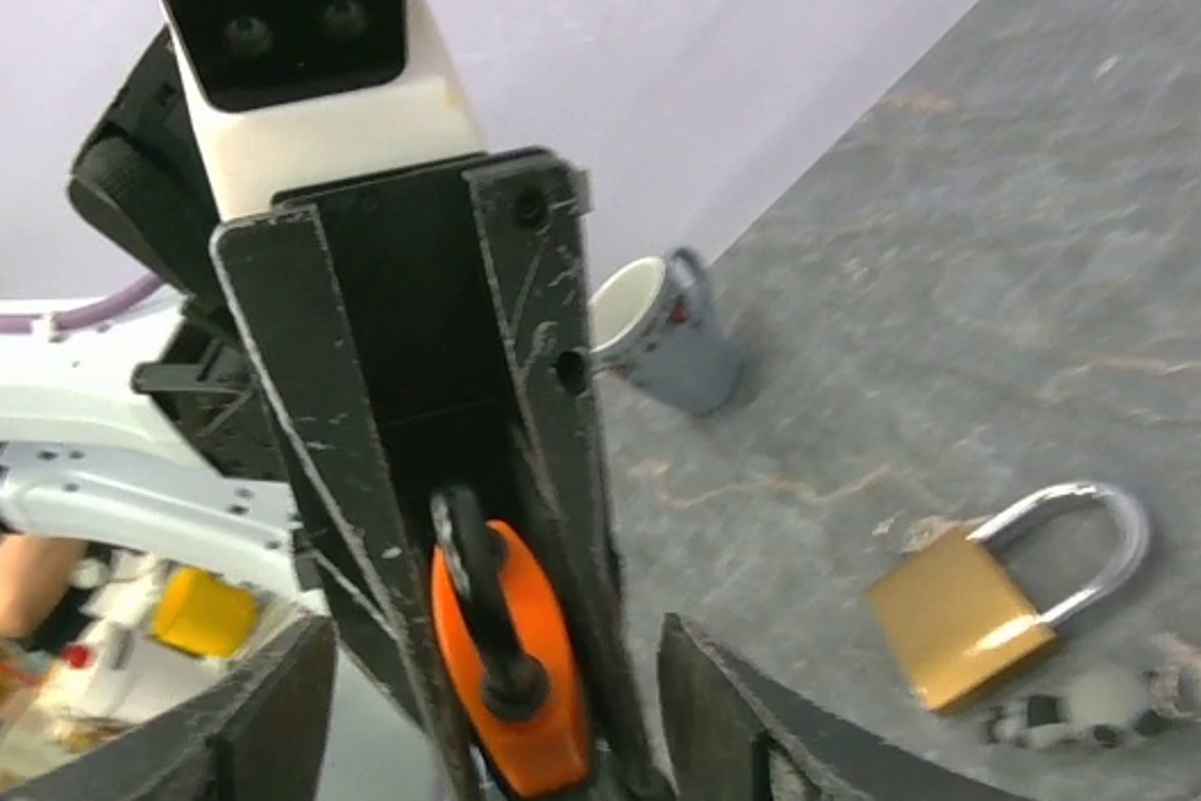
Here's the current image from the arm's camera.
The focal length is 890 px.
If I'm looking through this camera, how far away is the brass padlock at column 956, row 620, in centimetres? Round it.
That's 34 centimetres.

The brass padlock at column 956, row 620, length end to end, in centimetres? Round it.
10 centimetres, roughly.

